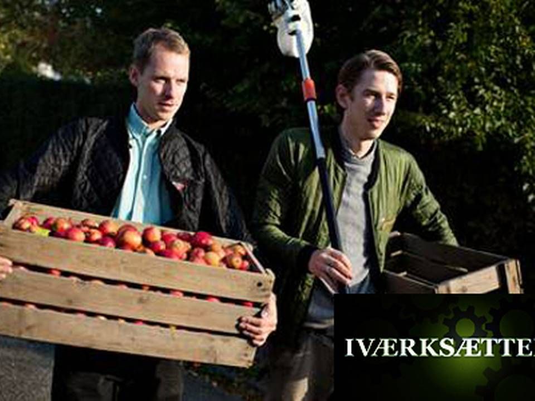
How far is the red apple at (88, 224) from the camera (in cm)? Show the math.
Opposite edges: (81, 221), (98, 225)
True span ~ 5.6 cm
Apparent span = sqrt((98 - 81)**2 + (225 - 221)**2) = 17 px
Focal length ~ 860 px
Distance from the camera = focal length * true span / apparent span = 860 * 5.6 / 17 = 283.3 cm
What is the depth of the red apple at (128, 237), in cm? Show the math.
Opposite edges: (116, 240), (142, 240)
True span ~ 7.7 cm
Apparent span = 142 - 116 = 26 px
Distance from the camera = focal length * true span / apparent span = 860 * 7.7 / 26 = 254.7 cm
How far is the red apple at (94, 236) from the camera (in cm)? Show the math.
Opposite edges: (86, 235), (103, 235)
True span ~ 5.1 cm
Apparent span = 103 - 86 = 17 px
Distance from the camera = focal length * true span / apparent span = 860 * 5.1 / 17 = 258.0 cm
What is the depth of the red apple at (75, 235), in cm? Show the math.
Opposite edges: (65, 234), (85, 234)
True span ~ 5.8 cm
Apparent span = 85 - 65 = 20 px
Distance from the camera = focal length * true span / apparent span = 860 * 5.8 / 20 = 249.4 cm
